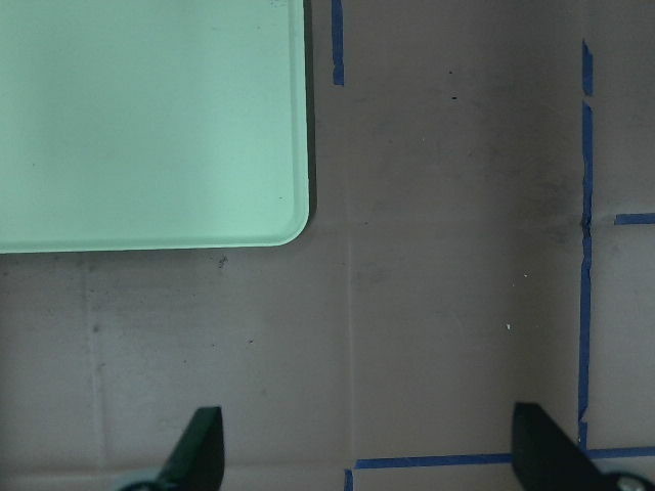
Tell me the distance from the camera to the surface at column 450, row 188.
45.4 cm
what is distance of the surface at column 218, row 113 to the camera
44.3 cm
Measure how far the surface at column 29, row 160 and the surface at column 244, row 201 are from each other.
20.2 cm
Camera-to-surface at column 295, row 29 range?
43.9 cm
